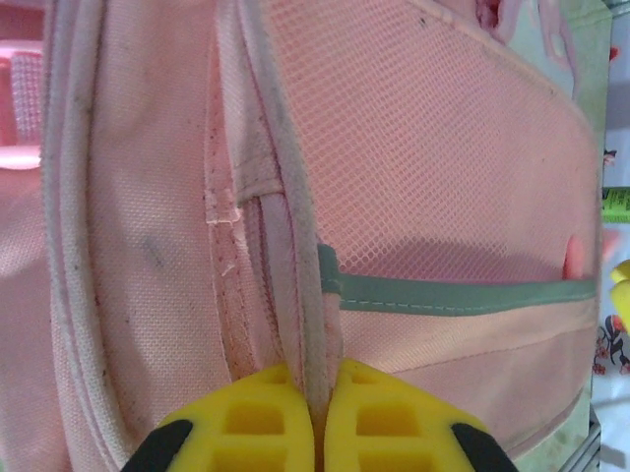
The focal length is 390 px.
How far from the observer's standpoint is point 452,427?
0.203 ft

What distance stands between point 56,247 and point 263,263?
4.2cm

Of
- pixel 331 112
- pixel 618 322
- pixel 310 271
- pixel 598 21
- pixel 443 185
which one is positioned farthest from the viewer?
pixel 618 322

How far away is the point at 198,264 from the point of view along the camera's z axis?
9.2cm

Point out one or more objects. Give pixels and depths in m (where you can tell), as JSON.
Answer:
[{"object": "grey-green band", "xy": [463, 296]}, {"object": "backpack", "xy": [443, 147], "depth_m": 0.125}]

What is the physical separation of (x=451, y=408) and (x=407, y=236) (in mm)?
57

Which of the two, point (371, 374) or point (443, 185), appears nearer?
point (371, 374)

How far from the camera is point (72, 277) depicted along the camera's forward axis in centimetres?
7.8

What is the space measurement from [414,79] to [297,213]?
6.9cm

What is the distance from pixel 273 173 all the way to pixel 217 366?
0.051 m

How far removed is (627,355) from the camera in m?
0.666

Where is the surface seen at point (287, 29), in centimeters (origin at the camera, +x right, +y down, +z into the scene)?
(-0.6, -4.8, 8.9)

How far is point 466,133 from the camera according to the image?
0.132 meters

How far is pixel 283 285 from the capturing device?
3.01 inches

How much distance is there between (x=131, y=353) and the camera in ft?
0.283

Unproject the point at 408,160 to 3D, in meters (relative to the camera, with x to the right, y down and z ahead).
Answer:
(0.028, -0.022, 0.115)

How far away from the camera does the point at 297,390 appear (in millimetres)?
74

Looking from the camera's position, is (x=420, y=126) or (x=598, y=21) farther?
(x=598, y=21)
